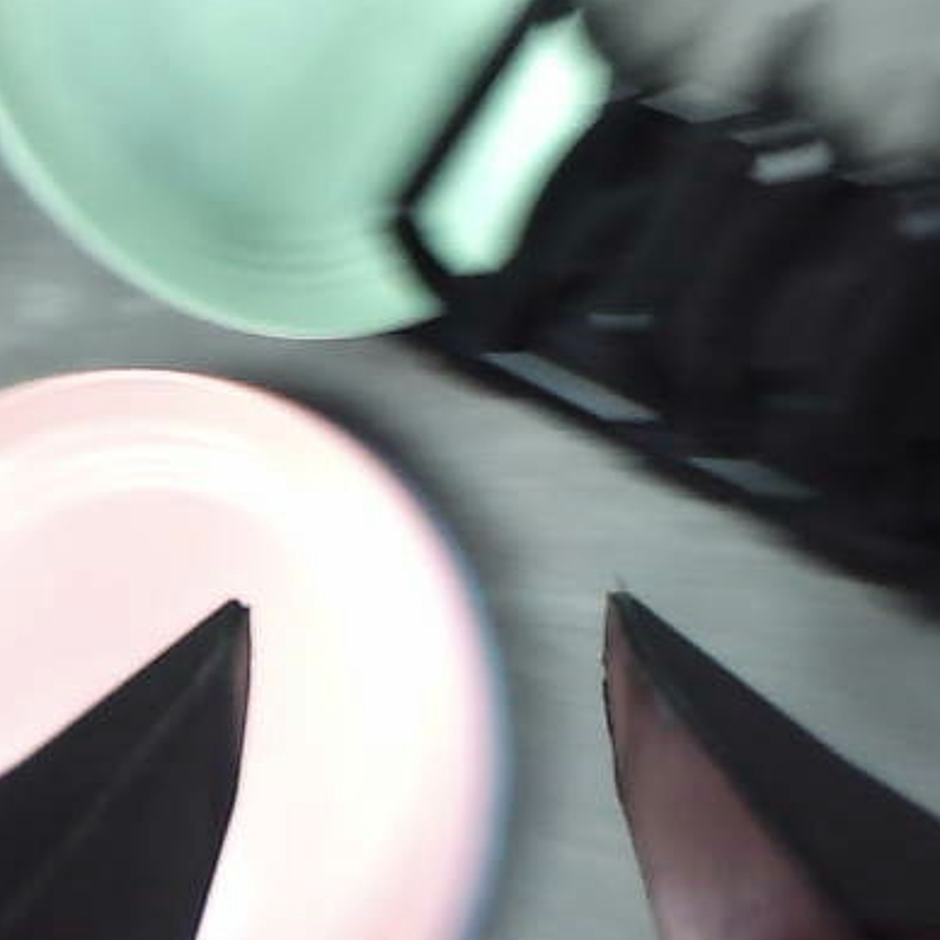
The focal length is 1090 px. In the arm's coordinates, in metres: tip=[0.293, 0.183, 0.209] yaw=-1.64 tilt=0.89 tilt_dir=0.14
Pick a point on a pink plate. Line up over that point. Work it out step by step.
Pink plate: at (49, 531)
Going straight down, the gripper lands at: (596, 814)
Error right in the image ~ -0.160 m
Error up in the image ~ 0.082 m
Image right, in the arm's axes = (cos(yaw), sin(yaw)) = (cos(-1.64), sin(-1.64)) = (-0.069, -0.998)
Image up, in the arm's axes = (-sin(yaw), cos(yaw)) = (0.998, -0.069)
Move = error right * image right + error up * image up = -0.160 * (-0.069, -0.998) + 0.082 * (0.998, -0.069) = (0.093, 0.154) m
New position = tip + move = (0.293, 0.183) + (0.093, 0.154) = (0.386, 0.337) m
Distance to move = sqrt(0.093**2 + 0.154**2) = 0.180 m
Lined up already (within 0.02 m)? 0.180 >= 0.02, so no
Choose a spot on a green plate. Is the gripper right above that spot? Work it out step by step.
Green plate: at (216, 6)
Going straight down, the gripper lands at: (596, 814)
Error right in the image ~ -0.080 m
Error up in the image ~ 0.200 m
Image right, in the arm's axes = (cos(yaw), sin(yaw)) = (cos(-1.64), sin(-1.64)) = (-0.069, -0.998)
Image up, in the arm's axes = (-sin(yaw), cos(yaw)) = (0.998, -0.069)
Move = error right * image right + error up * image up = -0.080 * (-0.069, -0.998) + 0.200 * (0.998, -0.069) = (0.205, 0.066) m
New position = tip + move = (0.293, 0.183) + (0.205, 0.066) = (0.498, 0.249) m
Distance to move = sqrt(0.205**2 + 0.066**2) = 0.215 m
Lined up (within 0.02 m)? 0.215 >= 0.02, so no
